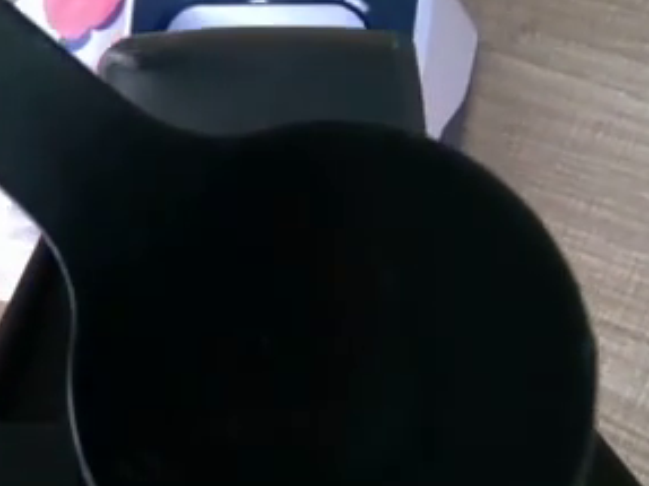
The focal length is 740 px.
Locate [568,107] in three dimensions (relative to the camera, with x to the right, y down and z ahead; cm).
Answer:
(7.2, -4.2, 24.5)

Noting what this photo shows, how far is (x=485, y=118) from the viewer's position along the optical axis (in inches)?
9.90

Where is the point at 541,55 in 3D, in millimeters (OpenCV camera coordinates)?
(66, -59, 249)

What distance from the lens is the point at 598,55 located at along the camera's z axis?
24.5 centimetres

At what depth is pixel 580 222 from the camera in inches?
9.46

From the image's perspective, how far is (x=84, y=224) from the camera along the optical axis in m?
0.059

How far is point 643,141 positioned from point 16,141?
0.214 metres

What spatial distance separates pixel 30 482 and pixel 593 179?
20.5 cm

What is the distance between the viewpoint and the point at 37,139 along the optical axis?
0.060 metres

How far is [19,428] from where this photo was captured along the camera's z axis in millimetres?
77

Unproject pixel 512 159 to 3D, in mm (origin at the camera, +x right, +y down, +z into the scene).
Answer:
(57, -26, 248)

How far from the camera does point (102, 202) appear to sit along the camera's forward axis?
59 mm

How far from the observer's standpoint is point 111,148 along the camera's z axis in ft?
0.198

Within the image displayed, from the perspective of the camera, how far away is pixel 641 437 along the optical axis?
22.9 centimetres
